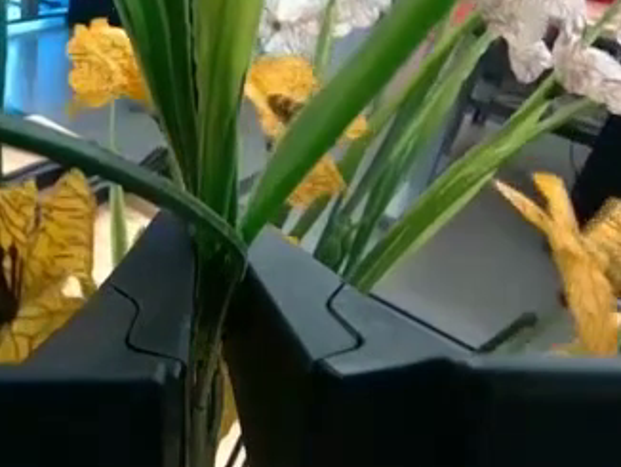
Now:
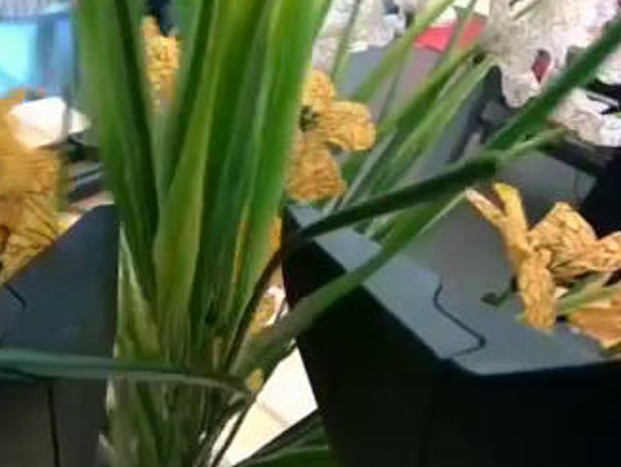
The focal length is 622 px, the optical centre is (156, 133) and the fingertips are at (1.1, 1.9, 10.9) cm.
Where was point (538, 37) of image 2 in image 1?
[545, 0]
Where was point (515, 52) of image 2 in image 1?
[522, 19]
